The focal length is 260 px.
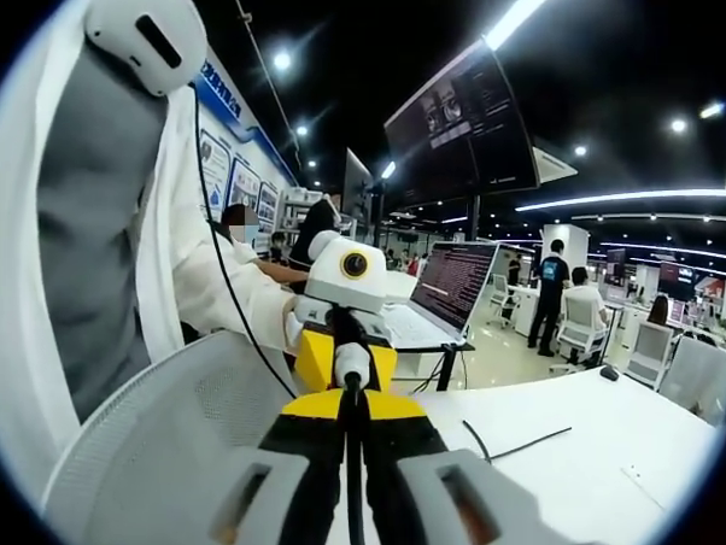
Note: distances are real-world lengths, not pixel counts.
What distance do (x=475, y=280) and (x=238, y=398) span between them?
53.6 centimetres

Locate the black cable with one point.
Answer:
[350, 472]

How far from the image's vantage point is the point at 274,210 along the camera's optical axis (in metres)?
3.617

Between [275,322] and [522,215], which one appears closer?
[275,322]

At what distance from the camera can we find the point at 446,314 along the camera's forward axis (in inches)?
24.42

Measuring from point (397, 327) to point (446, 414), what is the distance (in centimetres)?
24.9

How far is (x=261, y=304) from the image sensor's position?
0.288 metres

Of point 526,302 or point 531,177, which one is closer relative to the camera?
point 531,177

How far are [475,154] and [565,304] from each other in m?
2.443

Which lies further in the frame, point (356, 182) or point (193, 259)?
point (356, 182)

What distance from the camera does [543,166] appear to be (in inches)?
96.08

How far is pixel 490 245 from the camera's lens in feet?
1.810

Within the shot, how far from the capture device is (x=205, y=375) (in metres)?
0.201

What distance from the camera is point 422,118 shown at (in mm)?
639

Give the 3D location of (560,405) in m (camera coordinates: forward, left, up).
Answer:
(0.460, -0.538, -0.355)

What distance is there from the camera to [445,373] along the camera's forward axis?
2.354 ft

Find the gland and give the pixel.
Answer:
[350, 365]

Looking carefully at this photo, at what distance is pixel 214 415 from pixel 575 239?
6425 mm

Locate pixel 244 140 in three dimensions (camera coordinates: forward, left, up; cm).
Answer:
(224.7, 126.4, 142.8)
